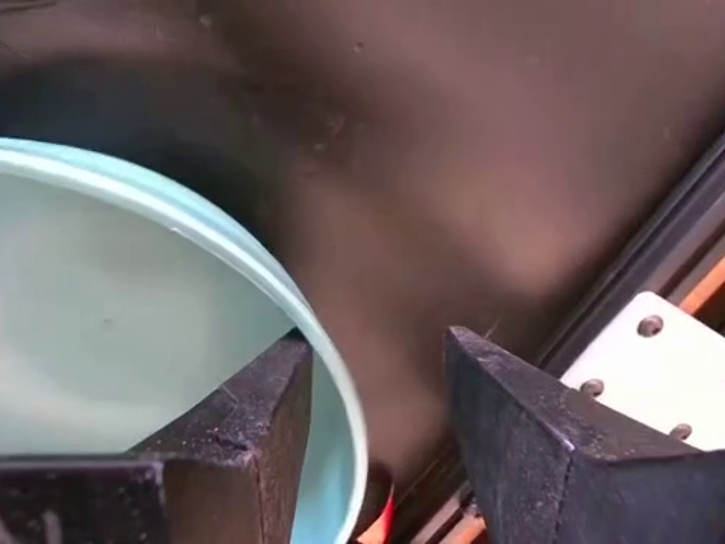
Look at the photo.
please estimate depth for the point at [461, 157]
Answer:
16.6cm
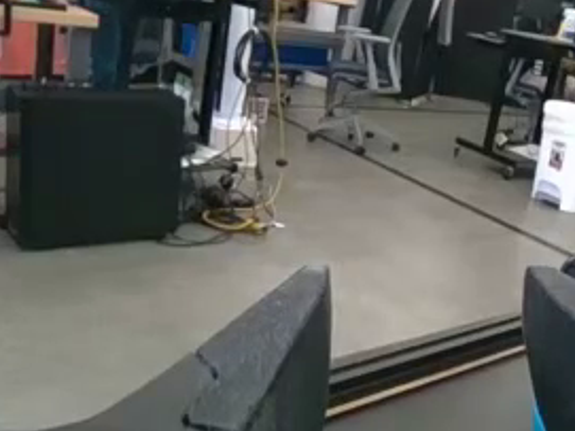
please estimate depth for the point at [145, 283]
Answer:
263.5cm
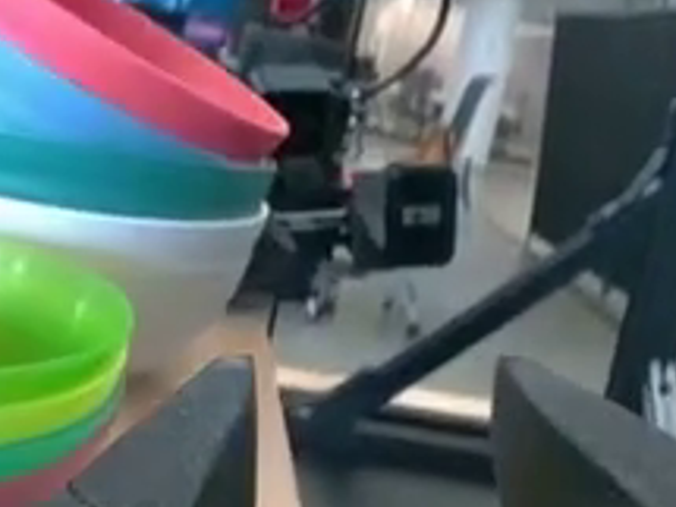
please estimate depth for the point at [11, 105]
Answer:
28.7cm
